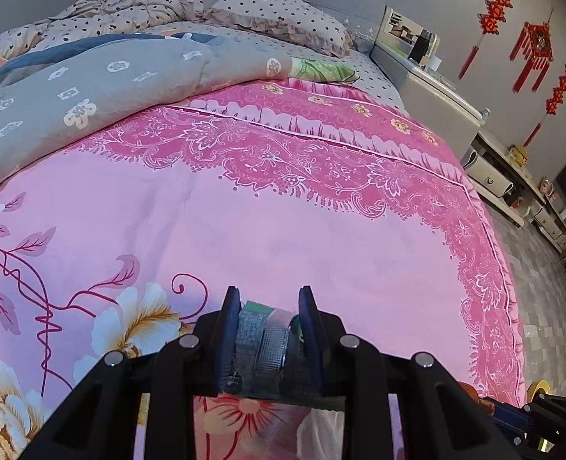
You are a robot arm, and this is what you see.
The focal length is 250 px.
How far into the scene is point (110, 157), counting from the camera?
8.6 in

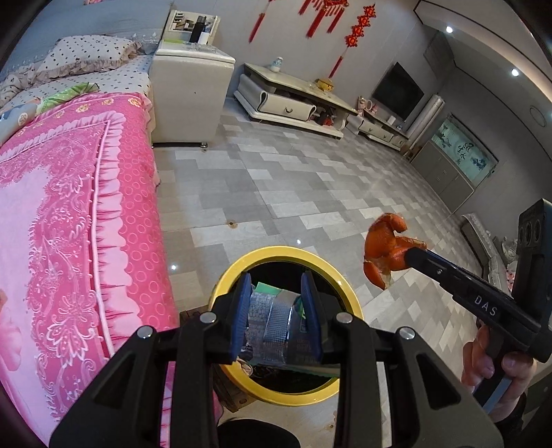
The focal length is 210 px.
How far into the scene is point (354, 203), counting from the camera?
61.3 in

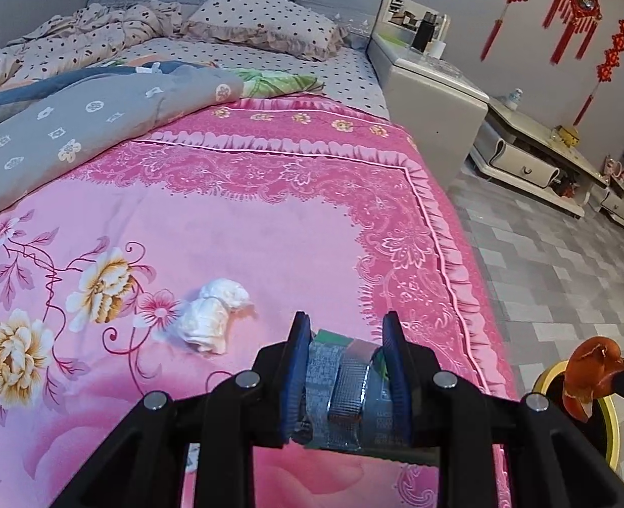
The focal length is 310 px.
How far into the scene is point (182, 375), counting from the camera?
10.0 in

